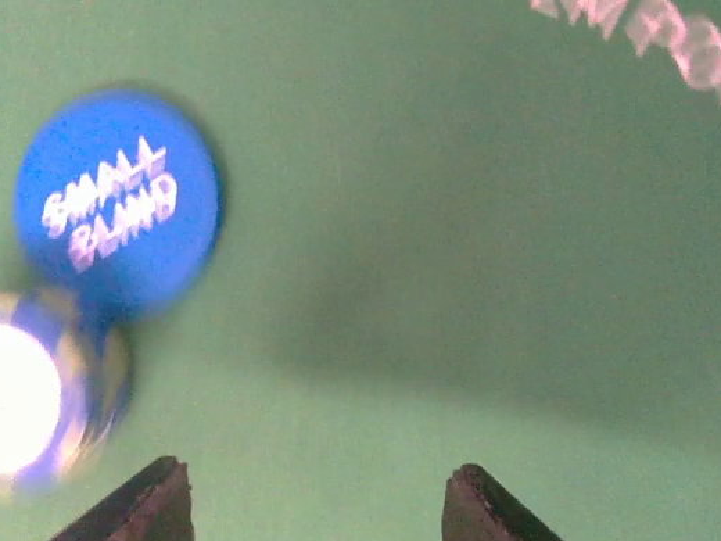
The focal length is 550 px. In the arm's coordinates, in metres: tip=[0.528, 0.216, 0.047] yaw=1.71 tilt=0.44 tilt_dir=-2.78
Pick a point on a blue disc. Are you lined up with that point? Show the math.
Blue disc: at (117, 201)
Spot straight below the gripper: (336, 444)
Offset right in the image ≈ -0.050 m
Offset up in the image ≈ 0.055 m
Image right, in the arm's axes = (cos(yaw), sin(yaw)) = (cos(1.71), sin(1.71)) = (-0.139, 0.990)
Image up, in the arm's axes = (-sin(yaw), cos(yaw)) = (-0.990, -0.139)
Move = offset right × image right + offset up × image up = -0.050 × (-0.139, 0.990) + 0.055 × (-0.990, -0.139) = (-0.048, -0.057) m
New position = tip + move = (0.528, 0.216) + (-0.048, -0.057) = (0.480, 0.159) m
Distance to move = √((-0.048)² + (-0.057)²) = 0.075 m
Lined up (within 0.02 m)? 0.075 ≥ 0.02, so no
